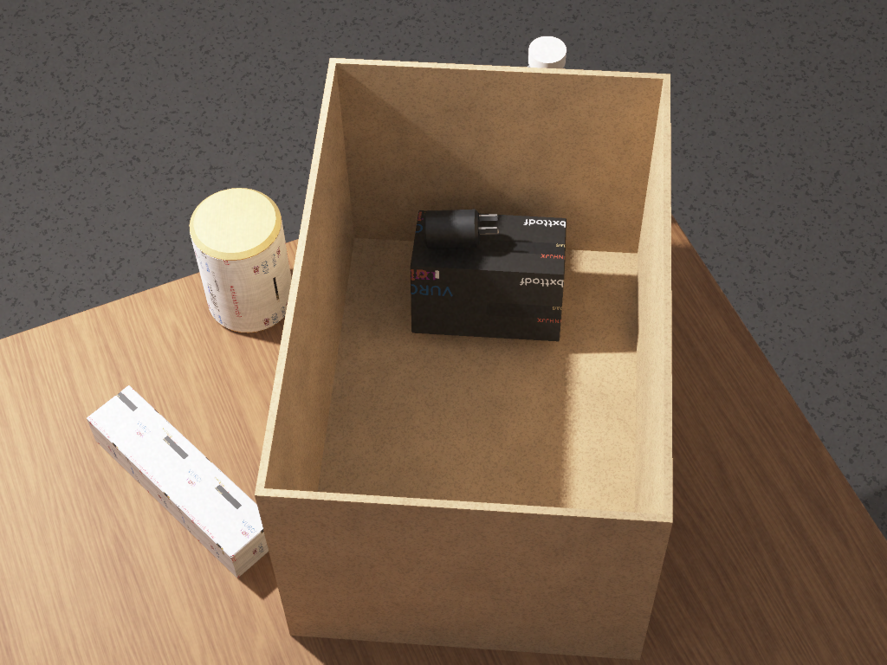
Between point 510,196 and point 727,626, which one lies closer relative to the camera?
point 727,626

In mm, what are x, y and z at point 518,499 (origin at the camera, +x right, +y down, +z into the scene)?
(59, 131, 1176)

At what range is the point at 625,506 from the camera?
3.843 feet

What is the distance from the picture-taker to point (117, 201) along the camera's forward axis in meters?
2.261

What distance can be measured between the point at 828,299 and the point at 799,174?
0.233m

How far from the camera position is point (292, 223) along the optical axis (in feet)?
7.318

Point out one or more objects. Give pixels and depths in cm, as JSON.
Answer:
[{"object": "can", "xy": [242, 259], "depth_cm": 118.6}, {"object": "box", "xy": [181, 480], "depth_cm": 115.2}]

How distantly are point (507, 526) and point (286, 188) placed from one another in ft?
4.582

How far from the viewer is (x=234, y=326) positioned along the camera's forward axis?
126.4 centimetres

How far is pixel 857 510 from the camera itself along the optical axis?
3.836ft

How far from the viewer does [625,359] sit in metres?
1.248

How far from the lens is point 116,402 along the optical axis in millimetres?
1193

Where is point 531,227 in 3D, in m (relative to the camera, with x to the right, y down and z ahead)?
(0.072, -0.087, 1.234)

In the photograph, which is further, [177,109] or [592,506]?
[177,109]

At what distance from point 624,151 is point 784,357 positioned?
3.133ft

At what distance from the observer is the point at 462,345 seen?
4.132 feet

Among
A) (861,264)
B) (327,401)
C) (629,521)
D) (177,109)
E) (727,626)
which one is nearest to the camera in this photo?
(629,521)

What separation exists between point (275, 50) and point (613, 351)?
133.9 cm
